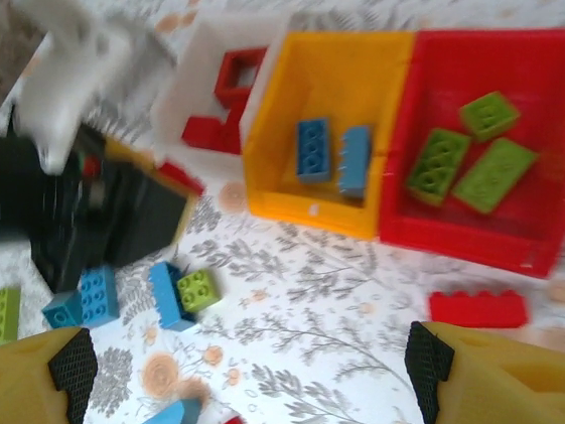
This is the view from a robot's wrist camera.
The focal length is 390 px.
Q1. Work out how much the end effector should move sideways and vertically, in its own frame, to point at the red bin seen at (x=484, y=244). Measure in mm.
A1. right: 175 mm; down: 83 mm

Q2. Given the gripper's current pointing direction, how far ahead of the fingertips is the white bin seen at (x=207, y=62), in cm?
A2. around 41.9 cm

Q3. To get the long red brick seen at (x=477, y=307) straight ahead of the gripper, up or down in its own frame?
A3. down

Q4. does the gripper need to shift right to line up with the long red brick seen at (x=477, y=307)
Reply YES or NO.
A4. YES

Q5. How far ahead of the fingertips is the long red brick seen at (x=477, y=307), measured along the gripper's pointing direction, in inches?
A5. around 5.8 in

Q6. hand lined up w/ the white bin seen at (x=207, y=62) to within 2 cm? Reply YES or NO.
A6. NO

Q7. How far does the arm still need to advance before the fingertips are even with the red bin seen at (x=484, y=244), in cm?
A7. around 17.2 cm

